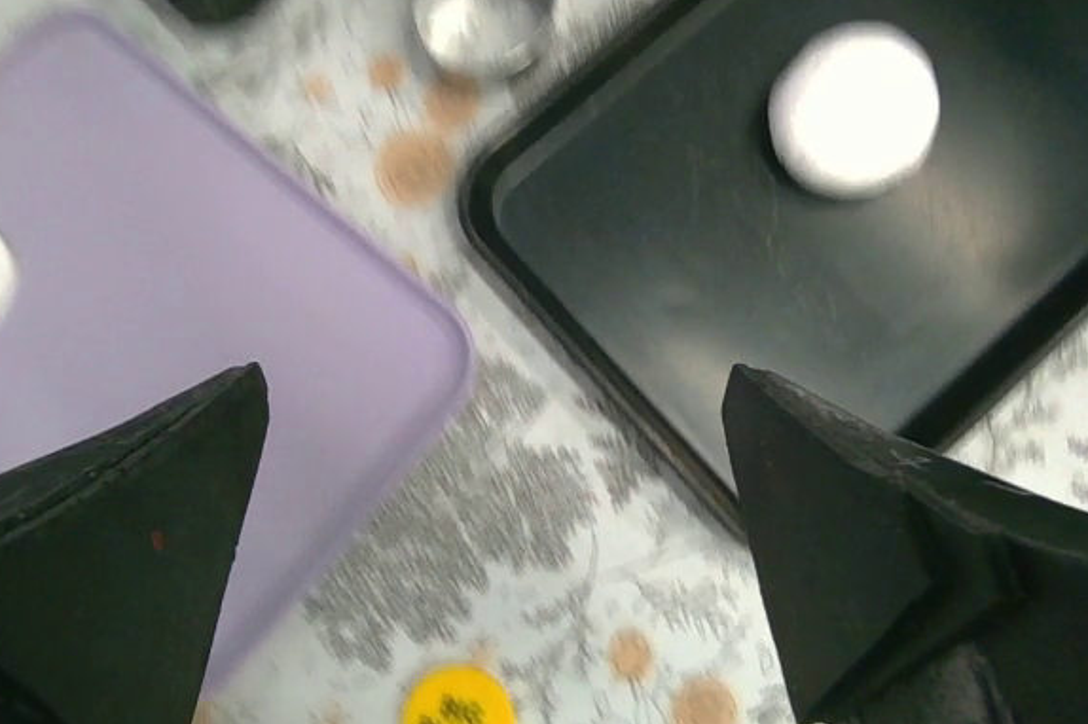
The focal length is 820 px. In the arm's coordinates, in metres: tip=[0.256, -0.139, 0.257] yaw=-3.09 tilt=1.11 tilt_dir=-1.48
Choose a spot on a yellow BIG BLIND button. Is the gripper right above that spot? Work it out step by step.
Yellow BIG BLIND button: at (450, 688)
Spot straight below the gripper: (540, 442)
Gap right in the image ≈ -0.042 m
Gap up in the image ≈ -0.108 m
Image right, in the arm's axes = (cos(yaw), sin(yaw)) = (cos(-3.09), sin(-3.09)) = (-0.999, -0.052)
Image up, in the arm's axes = (-sin(yaw), cos(yaw)) = (0.052, -0.999)
Move = gap right * image right + gap up * image up = -0.042 * (-0.999, -0.052) + (-0.108) * (0.052, -0.999) = (0.036, 0.110) m
Target = tip + move = (0.256, -0.139) + (0.036, 0.110) = (0.292, -0.029) m
Distance to move = sqrt(0.036^2 + 0.110^2) = 0.116 m
Lined up (within 0.02 m)? 0.116 >= 0.02, so no
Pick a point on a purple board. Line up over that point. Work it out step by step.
Purple board: at (192, 268)
Spot straight below the gripper: (540, 442)
Gap right in the image ≈ -0.173 m
Gap up in the image ≈ 0.085 m
Image right, in the arm's axes = (cos(yaw), sin(yaw)) = (cos(-3.09), sin(-3.09)) = (-0.999, -0.052)
Image up, in the arm's axes = (-sin(yaw), cos(yaw)) = (0.052, -0.999)
Move = gap right * image right + gap up * image up = -0.173 * (-0.999, -0.052) + 0.085 * (0.052, -0.999) = (0.177, -0.076) m
Target = tip + move = (0.256, -0.139) + (0.177, -0.076) = (0.433, -0.215) m
Distance to move = sqrt(0.177^2 + (-0.076)^2) = 0.193 m
Lined up already (within 0.02 m)? 0.193 >= 0.02, so no
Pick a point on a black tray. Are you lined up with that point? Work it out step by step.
Black tray: at (689, 271)
Spot straight below the gripper: (540, 442)
Gap right in the image ≈ 0.071 m
Gap up in the image ≈ 0.079 m
Image right, in the arm's axes = (cos(yaw), sin(yaw)) = (cos(-3.09), sin(-3.09)) = (-0.999, -0.052)
Image up, in the arm's axes = (-sin(yaw), cos(yaw)) = (0.052, -0.999)
Move = gap right * image right + gap up * image up = 0.071 * (-0.999, -0.052) + 0.079 * (0.052, -0.999) = (-0.067, -0.083) m
Target = tip + move = (0.256, -0.139) + (-0.067, -0.083) = (0.189, -0.222) m
Distance to move = sqrt((-0.067)^2 + (-0.083)^2) = 0.107 m
Lined up (within 0.02 m)? 0.107 >= 0.02, so no
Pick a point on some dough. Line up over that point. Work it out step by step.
Dough: at (855, 88)
Spot straight below the gripper: (540, 442)
Gap right in the image ≈ 0.147 m
Gap up in the image ≈ 0.158 m
Image right, in the arm's axes = (cos(yaw), sin(yaw)) = (cos(-3.09), sin(-3.09)) = (-0.999, -0.052)
Image up, in the arm's axes = (-sin(yaw), cos(yaw)) = (0.052, -0.999)
Move = gap right * image right + gap up * image up = 0.147 * (-0.999, -0.052) + 0.158 * (0.052, -0.999) = (-0.139, -0.165) m
Target = tip + move = (0.256, -0.139) + (-0.139, -0.165) = (0.117, -0.304) m
Distance to move = sqrt((-0.139)^2 + (-0.165)^2) = 0.216 m
Lined up already (within 0.02 m)? 0.216 >= 0.02, so no
